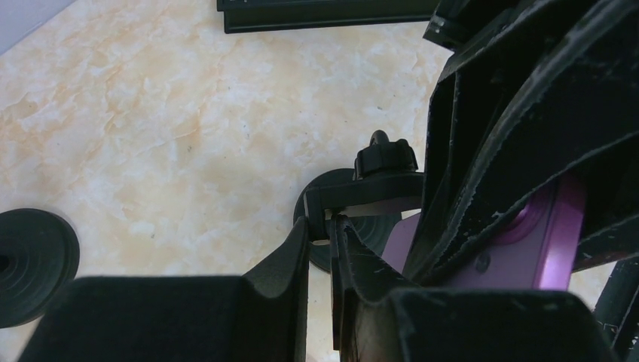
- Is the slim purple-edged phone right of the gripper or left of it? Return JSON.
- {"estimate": "right"}
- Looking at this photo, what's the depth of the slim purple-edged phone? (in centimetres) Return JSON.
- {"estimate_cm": 7.6}
